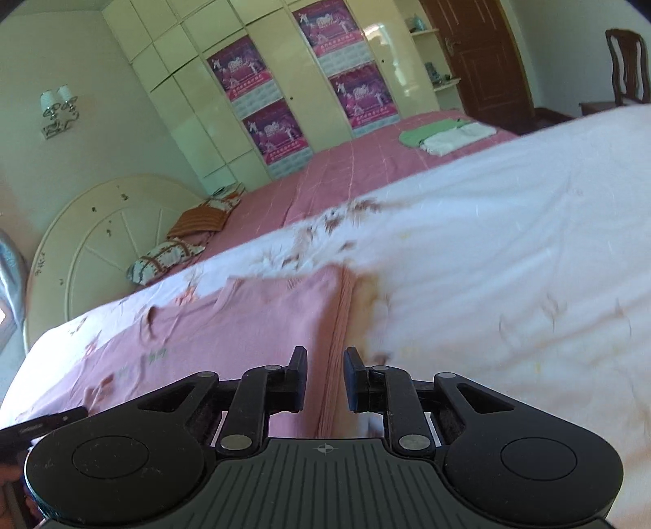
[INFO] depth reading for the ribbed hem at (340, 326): 22 cm
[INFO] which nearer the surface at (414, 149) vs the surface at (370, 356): The surface at (370, 356)
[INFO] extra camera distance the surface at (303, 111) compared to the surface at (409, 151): 90 cm
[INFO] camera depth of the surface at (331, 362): 18 cm
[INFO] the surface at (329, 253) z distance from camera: 32 cm
